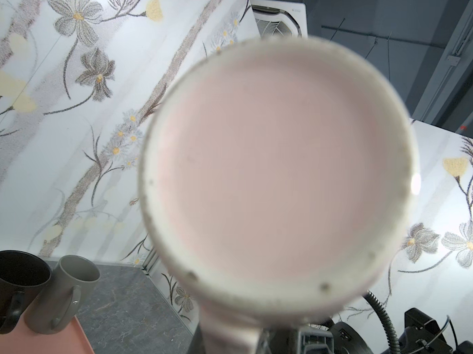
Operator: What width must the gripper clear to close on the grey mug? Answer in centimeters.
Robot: 7.2
